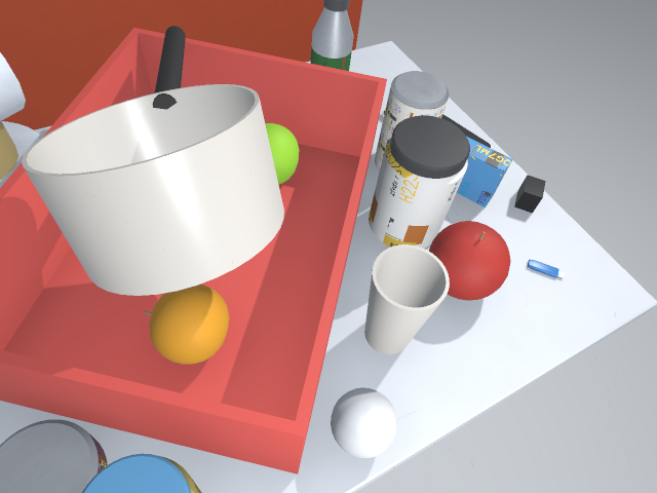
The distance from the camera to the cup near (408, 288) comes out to 0.47 m.
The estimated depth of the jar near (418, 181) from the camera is 0.47 m.
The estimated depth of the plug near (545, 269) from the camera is 0.56 m.
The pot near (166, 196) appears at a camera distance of 0.30 m.
